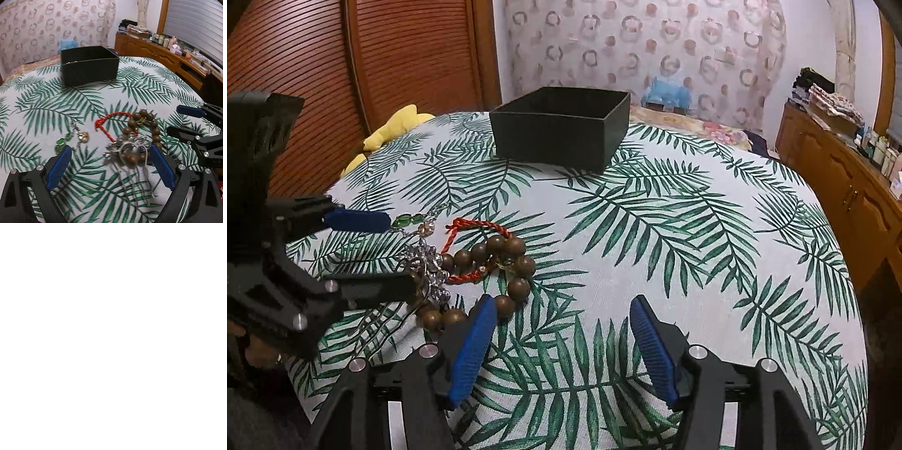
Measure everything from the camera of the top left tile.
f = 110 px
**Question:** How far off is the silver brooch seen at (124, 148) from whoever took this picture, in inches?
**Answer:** 4.8 inches

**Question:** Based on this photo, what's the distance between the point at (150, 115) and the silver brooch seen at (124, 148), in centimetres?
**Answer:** 7.3 centimetres

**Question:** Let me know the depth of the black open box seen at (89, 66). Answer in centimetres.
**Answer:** 20.0 centimetres

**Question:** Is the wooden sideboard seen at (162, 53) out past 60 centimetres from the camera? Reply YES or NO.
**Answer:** YES

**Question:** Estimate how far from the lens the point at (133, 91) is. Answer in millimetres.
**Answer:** 232 millimetres

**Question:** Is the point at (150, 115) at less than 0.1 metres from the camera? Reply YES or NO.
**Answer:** NO

